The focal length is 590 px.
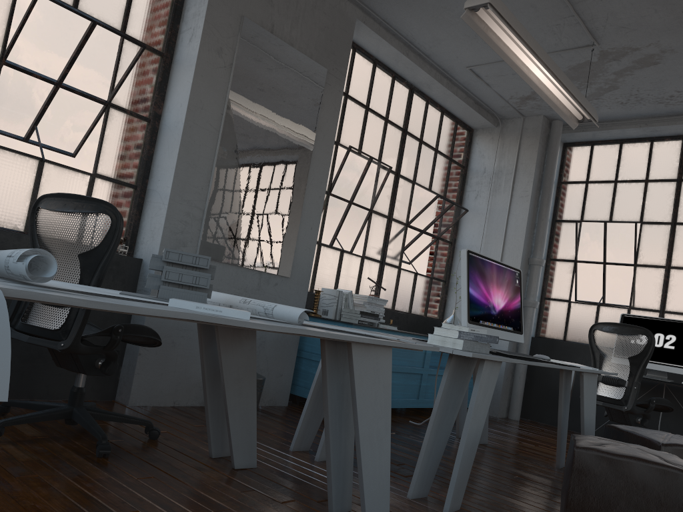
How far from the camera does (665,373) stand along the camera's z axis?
17.3ft

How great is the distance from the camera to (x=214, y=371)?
8.90ft

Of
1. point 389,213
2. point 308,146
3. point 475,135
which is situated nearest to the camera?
point 308,146

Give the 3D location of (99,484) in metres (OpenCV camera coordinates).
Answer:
(-0.88, 0.77, 2.16)

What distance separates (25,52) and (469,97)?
171 inches

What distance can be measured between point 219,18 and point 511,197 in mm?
3810

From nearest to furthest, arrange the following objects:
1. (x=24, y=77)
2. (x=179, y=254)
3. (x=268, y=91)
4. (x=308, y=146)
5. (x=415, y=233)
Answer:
(x=179, y=254), (x=24, y=77), (x=268, y=91), (x=308, y=146), (x=415, y=233)

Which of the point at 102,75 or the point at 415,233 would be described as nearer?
the point at 102,75

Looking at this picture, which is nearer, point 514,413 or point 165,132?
point 165,132

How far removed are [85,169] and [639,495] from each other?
33.5m

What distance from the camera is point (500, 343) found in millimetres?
6247

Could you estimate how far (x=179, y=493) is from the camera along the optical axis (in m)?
2.21

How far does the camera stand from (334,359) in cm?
216

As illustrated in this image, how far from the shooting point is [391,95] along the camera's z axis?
5.74 m

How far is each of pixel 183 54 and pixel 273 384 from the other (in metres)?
2.40

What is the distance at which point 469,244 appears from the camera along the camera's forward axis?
669cm

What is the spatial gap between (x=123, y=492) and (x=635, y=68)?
507 cm

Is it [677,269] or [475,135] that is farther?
[475,135]

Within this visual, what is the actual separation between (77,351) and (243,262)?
1.74 metres

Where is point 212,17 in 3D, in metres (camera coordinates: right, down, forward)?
(-0.83, -1.64, 3.80)

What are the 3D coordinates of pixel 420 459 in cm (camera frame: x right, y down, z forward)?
(36, 86, 270)

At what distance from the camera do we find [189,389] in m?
3.89

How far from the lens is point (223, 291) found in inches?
159
